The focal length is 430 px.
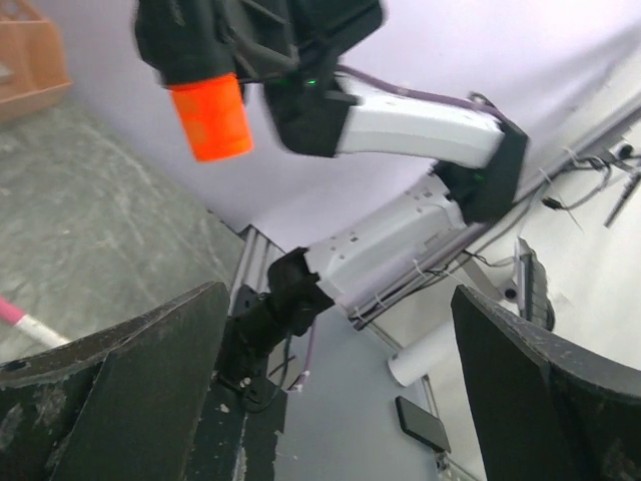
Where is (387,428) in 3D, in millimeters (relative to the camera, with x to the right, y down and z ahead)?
(116, 326, 738)

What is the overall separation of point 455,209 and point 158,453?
1.489 ft

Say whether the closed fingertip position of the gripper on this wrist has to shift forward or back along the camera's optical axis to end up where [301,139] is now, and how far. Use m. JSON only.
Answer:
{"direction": "forward", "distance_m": 0.216}

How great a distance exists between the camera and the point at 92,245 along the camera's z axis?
519mm

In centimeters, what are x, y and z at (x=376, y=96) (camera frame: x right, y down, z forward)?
(5.0, -12.7, 38.0)

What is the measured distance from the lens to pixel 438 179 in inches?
20.49

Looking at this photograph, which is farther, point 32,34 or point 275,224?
point 275,224

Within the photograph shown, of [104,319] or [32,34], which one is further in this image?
[32,34]

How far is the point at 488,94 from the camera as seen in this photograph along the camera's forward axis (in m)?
0.791

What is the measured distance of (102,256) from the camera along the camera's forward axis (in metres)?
0.521

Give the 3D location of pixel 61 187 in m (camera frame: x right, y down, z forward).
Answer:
(-0.310, -0.063, 0.544)

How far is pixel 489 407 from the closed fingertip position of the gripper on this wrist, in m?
0.061

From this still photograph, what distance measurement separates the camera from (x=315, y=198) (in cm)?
83.2

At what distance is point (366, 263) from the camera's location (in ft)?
1.744

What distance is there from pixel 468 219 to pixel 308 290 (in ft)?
0.693

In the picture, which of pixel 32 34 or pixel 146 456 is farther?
pixel 32 34

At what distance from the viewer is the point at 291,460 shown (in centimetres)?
51.9

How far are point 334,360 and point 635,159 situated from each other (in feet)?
1.938

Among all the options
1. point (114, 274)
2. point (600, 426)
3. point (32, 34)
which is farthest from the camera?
point (32, 34)

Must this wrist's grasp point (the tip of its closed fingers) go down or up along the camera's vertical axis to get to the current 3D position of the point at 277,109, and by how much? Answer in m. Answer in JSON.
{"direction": "up", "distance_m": 0.122}

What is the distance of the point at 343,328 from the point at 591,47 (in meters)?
0.723

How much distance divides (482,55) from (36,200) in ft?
2.354

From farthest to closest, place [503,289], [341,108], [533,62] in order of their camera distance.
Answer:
[503,289]
[533,62]
[341,108]

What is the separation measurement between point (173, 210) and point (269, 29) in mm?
533

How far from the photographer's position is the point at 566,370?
0.239 ft

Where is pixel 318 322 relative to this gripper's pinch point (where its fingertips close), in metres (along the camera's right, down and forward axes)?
(-0.007, 0.133, 0.659)

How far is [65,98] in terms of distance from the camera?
67.5cm
